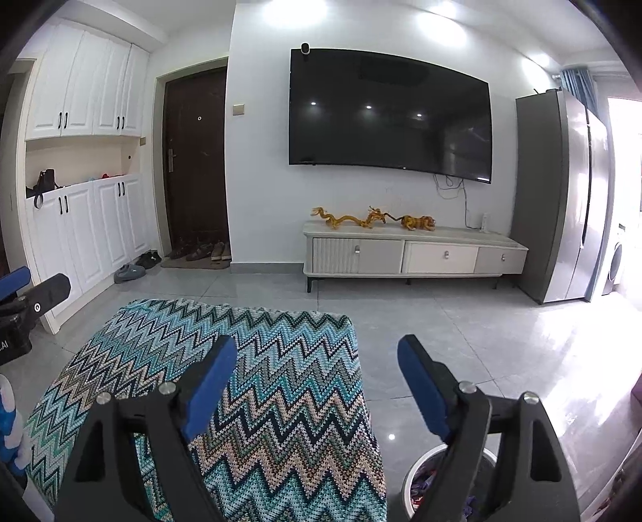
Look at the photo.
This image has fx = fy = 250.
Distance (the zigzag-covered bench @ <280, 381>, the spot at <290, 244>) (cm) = 147
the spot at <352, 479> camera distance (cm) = 20
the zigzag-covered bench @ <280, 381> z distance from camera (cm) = 36
